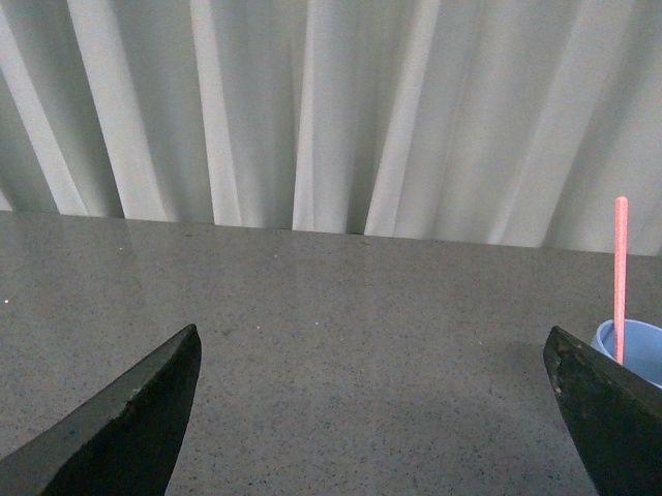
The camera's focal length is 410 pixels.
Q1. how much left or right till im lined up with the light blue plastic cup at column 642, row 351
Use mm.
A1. Probably 273 mm to the right.

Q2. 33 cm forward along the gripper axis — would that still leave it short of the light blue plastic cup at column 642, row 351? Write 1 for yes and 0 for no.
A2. 0

